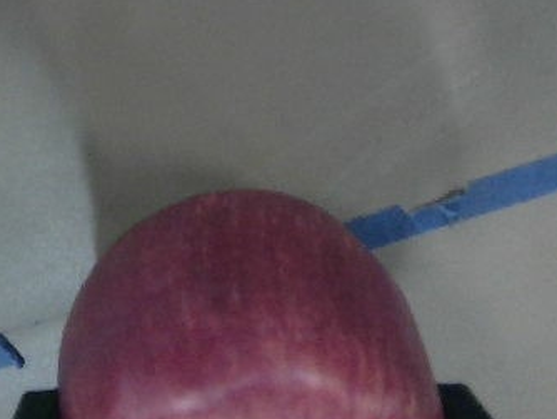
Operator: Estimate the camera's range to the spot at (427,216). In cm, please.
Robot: 18.8cm
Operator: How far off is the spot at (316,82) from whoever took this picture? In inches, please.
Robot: 6.6in
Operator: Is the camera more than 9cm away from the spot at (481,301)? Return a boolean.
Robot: true
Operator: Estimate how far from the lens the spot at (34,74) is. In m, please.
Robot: 0.158m
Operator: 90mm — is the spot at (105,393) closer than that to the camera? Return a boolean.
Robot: false
